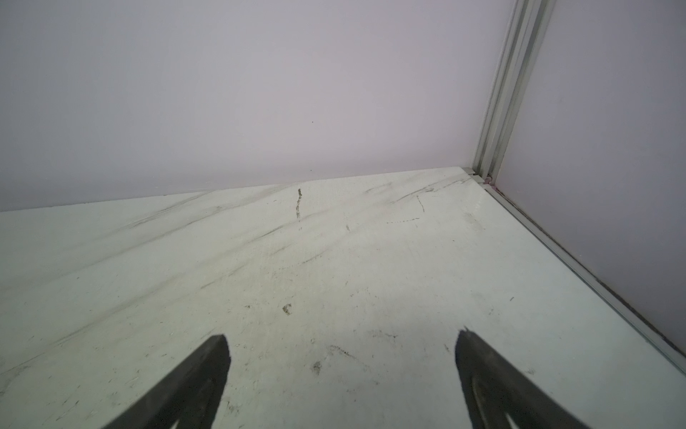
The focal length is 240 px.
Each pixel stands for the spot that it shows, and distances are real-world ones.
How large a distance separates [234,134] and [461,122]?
1.204ft

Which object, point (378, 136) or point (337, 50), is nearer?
point (337, 50)

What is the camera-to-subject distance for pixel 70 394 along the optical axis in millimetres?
176

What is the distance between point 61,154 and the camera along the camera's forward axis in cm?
36.4

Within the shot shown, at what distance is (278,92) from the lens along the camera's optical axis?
0.349m

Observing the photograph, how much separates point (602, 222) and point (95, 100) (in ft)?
2.121

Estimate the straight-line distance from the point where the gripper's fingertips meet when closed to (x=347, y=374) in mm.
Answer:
106

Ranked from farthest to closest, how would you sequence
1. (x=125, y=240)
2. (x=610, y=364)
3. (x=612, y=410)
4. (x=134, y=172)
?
1. (x=134, y=172)
2. (x=125, y=240)
3. (x=610, y=364)
4. (x=612, y=410)

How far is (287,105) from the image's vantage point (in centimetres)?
35.9

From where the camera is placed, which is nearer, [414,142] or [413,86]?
[413,86]

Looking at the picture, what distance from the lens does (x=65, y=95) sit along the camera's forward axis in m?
0.325

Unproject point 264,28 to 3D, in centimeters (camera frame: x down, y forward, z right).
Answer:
(-21.5, 30.9, -9.6)

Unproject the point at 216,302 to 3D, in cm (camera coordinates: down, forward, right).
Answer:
(8.5, 23.0, -11.7)

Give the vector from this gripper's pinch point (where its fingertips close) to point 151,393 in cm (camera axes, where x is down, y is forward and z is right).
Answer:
(-0.2, -2.8, -5.1)

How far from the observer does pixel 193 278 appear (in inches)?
10.03

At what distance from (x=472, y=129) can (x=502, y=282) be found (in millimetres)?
270

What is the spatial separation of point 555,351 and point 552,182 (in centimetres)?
22.2

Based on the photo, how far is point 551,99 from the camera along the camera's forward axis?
12.05 inches

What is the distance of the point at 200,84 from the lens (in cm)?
33.4

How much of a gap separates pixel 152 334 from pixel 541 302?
0.344 metres

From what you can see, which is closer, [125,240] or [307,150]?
[125,240]

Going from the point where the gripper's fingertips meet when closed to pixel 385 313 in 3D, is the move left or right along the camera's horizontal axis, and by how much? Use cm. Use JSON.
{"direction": "right", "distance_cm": 4.3}

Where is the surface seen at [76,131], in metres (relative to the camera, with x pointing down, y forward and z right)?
(-0.104, 0.349, -0.381)

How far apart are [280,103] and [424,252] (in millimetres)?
279

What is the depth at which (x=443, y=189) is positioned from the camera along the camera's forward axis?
1.196 feet

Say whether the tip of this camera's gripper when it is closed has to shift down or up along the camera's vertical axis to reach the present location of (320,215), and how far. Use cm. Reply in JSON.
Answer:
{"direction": "up", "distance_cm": 4.1}

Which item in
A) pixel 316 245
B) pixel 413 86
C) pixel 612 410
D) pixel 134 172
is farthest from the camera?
pixel 134 172
